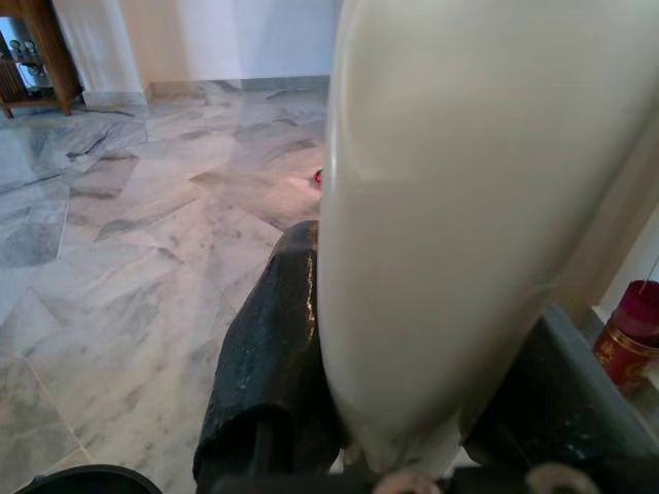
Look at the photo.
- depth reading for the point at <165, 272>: 121.3 centimeters
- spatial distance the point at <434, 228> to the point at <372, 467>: 4.0 centimeters
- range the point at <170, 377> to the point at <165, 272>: 37.2 centimeters
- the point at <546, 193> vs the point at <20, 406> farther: the point at <20, 406>
